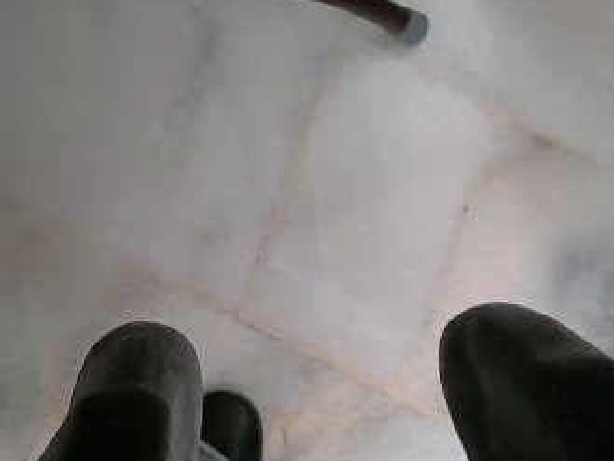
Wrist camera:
What's nearer the camera in this picture, the point at (209, 107) or the point at (586, 377)?
the point at (586, 377)
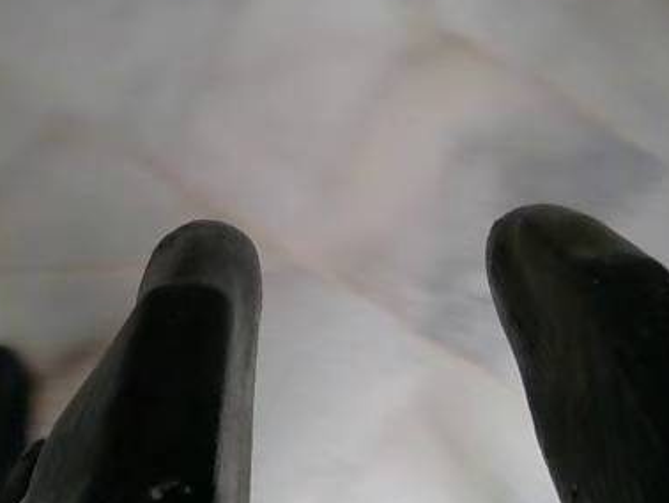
What's nearer the camera in this picture, the point at (567, 236) or the point at (638, 9)?
the point at (567, 236)
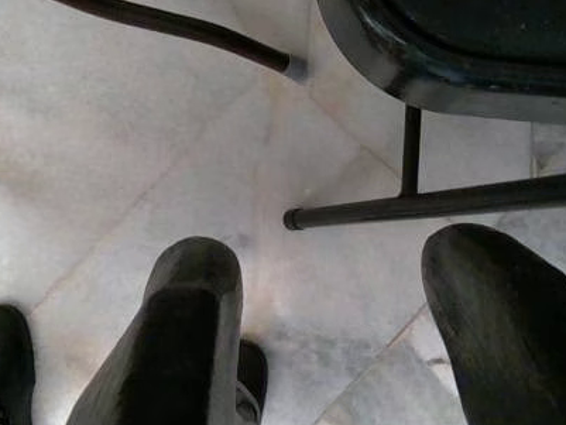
What's nearer the camera in this picture, the point at (10, 322) or the point at (490, 28)?
the point at (490, 28)
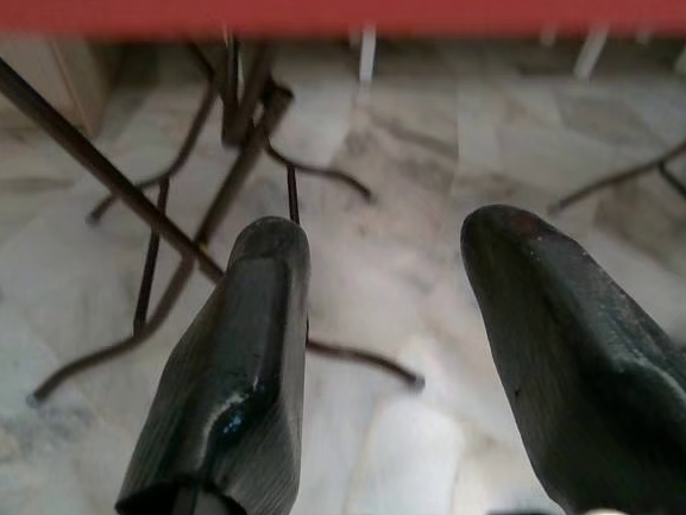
What's nearer the camera in this picture, the point at (529, 450) or the point at (5, 433)?
the point at (529, 450)
